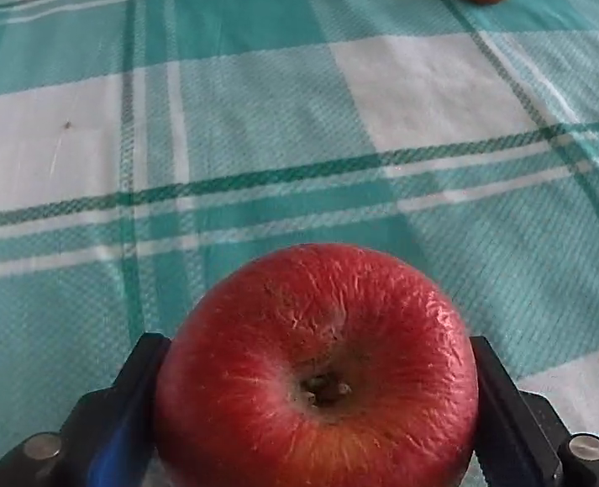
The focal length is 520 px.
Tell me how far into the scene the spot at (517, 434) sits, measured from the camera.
7.9 cm
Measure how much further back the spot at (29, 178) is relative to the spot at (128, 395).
10.1 cm
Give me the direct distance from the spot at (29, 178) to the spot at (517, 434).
19.4 cm
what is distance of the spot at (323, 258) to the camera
9.9 cm
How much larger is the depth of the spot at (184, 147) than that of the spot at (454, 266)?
2.8 cm
